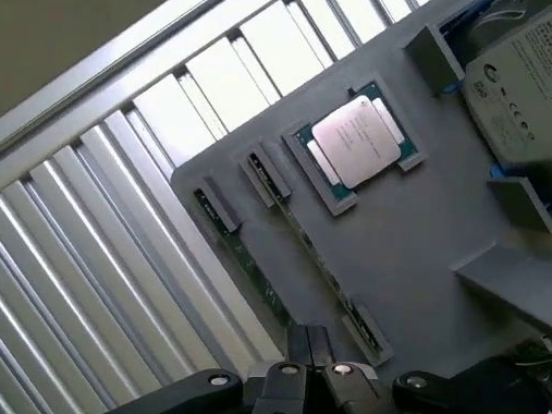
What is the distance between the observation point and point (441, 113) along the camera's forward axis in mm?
256

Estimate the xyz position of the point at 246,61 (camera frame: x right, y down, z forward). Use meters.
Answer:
(-0.018, -0.089, 0.265)

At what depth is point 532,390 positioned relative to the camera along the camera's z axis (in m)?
0.205

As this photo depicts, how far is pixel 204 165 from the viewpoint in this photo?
262mm

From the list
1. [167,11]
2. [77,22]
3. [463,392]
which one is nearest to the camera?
[463,392]

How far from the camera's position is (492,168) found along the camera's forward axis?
0.256m

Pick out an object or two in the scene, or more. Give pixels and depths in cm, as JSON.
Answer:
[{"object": "ram", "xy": [248, 260], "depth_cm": 25.3}, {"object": "grey fixture plate", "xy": [414, 224], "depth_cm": 26.0}, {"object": "processor chip", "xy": [358, 142], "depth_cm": 24.4}]

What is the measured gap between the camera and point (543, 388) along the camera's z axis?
20.7 centimetres

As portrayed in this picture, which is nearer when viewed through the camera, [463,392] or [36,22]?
[463,392]

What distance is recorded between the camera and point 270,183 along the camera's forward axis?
24.0cm

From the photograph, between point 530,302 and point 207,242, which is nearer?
point 530,302

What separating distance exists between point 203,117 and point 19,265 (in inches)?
6.08

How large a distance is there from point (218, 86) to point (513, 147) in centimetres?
17.1

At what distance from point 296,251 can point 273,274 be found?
0.066ft

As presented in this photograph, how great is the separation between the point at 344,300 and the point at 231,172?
0.333ft

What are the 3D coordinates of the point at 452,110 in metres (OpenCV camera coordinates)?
(0.105, -0.057, 0.255)

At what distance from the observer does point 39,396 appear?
0.280m

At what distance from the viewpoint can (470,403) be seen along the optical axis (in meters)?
0.092
